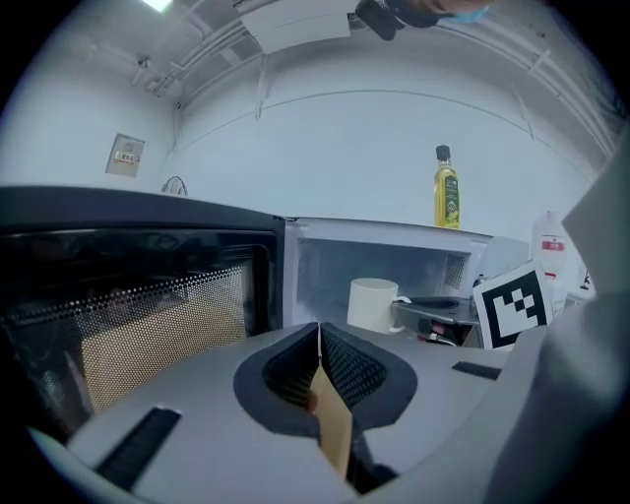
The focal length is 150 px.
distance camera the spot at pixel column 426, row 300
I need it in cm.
around 19.6 cm

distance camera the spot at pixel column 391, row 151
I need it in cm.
around 77.5 cm

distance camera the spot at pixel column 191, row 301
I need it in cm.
around 10.4 cm

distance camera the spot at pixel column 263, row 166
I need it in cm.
around 101.9 cm

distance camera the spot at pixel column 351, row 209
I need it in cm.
around 87.3 cm

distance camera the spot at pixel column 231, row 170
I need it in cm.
around 110.7 cm

